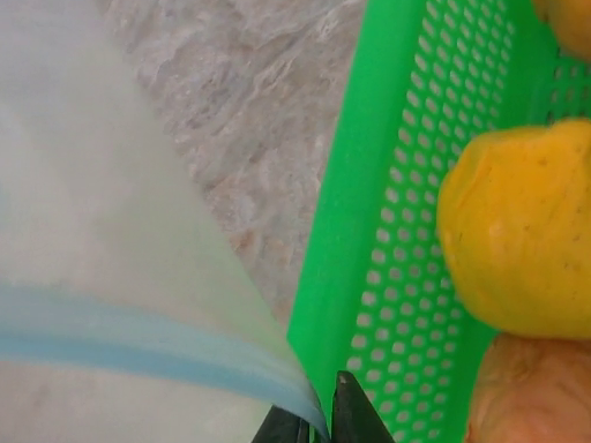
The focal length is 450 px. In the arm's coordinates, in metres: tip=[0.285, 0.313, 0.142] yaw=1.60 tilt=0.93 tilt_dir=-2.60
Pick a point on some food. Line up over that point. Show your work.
Food: at (556, 225)
Spot straight below the gripper: (478, 389)
Error right in the picture ~ 0.045 m
Error up in the picture ~ 0.045 m
Picture right, in the arm's axes = (cos(yaw), sin(yaw)) = (cos(1.60), sin(1.60)) = (-0.029, 1.000)
Picture up, in the arm's axes = (-sin(yaw), cos(yaw)) = (-1.000, -0.029)
Move = error right * picture right + error up * picture up = 0.045 * (-0.029, 1.000) + 0.045 * (-1.000, -0.029) = (-0.046, 0.044) m
Goal = tip + move = (0.285, 0.313) + (-0.046, 0.044) = (0.239, 0.357) m
Distance to move = sqrt((-0.046)**2 + 0.044**2) = 0.064 m
Lined up already (within 0.02 m)? 0.064 >= 0.02, so no
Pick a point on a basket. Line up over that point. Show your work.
Basket: at (457, 61)
Spot straight below the gripper: (478, 389)
Error right in the picture ~ 0.019 m, ignoring height (the point only appears left of the landing spot because of the viewpoint)
Error up in the picture ~ 0.127 m
Picture right, in the arm's axes = (cos(yaw), sin(yaw)) = (cos(1.60), sin(1.60)) = (-0.029, 1.000)
Picture up, in the arm's axes = (-sin(yaw), cos(yaw)) = (-1.000, -0.029)
Move = error right * picture right + error up * picture up = 0.019 * (-0.029, 1.000) + 0.127 * (-1.000, -0.029) = (-0.128, 0.015) m
Goal = tip + move = (0.285, 0.313) + (-0.128, 0.015) = (0.157, 0.328) m
Distance to move = sqrt((-0.128)**2 + 0.015**2) = 0.129 m
Lined up already (within 0.02 m)? 0.129 >= 0.02, so no
